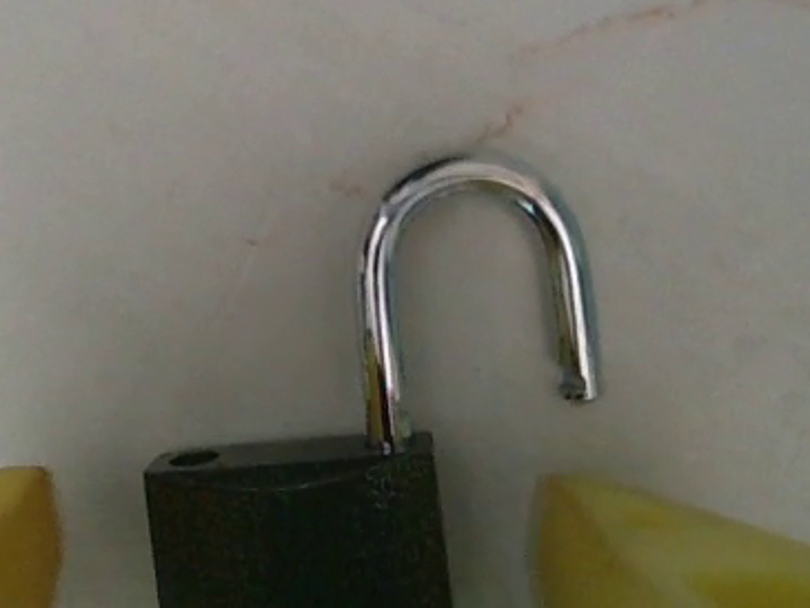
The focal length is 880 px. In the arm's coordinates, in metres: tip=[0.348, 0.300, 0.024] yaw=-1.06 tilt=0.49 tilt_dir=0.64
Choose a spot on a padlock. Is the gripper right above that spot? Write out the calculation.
Padlock: pixel (305, 591)
Spot straight below the gripper: (301, 515)
Gap right in the image: about 0.001 m
Gap up in the image: about -0.005 m
Image right, in the arm's axes = (cos(yaw), sin(yaw)) = (cos(-1.06), sin(-1.06)) = (0.489, -0.872)
Image up, in the arm's axes = (-sin(yaw), cos(yaw)) = (0.872, 0.489)
Move = gap right * image right + gap up * image up = 0.001 * (0.489, -0.872) + (-0.005) * (0.872, 0.489) = (-0.004, -0.003) m
Goal = tip + move = (0.348, 0.300) + (-0.004, -0.003) = (0.344, 0.297) m
Distance to move = sqrt((-0.004)^2 + (-0.003)^2) = 0.005 m
Lined up (within 0.02 m)? 0.005 < 0.02, so yes
